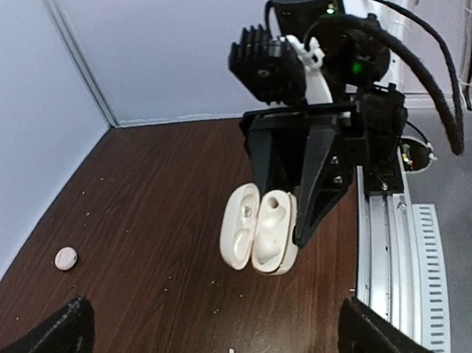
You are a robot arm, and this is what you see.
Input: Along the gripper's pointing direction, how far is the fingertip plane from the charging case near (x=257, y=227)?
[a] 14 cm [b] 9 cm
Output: b
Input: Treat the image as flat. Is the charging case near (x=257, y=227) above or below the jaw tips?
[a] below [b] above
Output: b
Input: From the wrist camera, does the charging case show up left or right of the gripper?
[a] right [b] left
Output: a
